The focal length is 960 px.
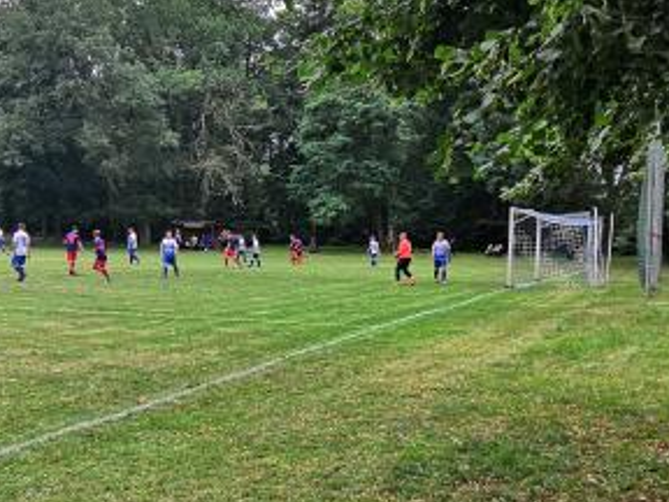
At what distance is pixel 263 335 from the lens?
14654 mm

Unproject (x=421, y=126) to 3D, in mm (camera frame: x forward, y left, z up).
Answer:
(60971, -5315, 7684)

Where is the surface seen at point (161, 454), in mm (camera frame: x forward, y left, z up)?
(7085, 1303, -1532)

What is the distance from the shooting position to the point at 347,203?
208 ft

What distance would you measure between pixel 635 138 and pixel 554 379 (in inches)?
277

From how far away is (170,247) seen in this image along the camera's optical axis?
29.0 m

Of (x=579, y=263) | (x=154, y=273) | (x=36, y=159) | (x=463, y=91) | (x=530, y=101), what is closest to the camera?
(x=530, y=101)

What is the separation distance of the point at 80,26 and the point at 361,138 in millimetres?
19520

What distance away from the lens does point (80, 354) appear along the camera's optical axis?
12175mm

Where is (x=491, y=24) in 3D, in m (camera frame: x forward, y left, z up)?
(5.48, -0.85, 1.25)

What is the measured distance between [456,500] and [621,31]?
3.35 m

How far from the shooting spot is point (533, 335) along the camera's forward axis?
50.3 feet

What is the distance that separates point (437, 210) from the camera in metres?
66.2

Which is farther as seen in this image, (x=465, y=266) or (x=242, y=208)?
(x=242, y=208)

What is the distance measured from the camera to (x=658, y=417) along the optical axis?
887cm

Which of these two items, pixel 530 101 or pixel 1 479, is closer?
pixel 530 101

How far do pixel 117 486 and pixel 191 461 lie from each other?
83cm

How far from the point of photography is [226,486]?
625cm

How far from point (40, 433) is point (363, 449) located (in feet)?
8.74

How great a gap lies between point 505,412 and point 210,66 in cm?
6102

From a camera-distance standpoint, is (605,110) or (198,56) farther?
(198,56)

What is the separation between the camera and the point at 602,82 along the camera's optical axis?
13.3ft

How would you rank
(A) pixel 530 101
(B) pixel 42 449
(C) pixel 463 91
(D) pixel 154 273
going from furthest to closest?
1. (D) pixel 154 273
2. (B) pixel 42 449
3. (C) pixel 463 91
4. (A) pixel 530 101
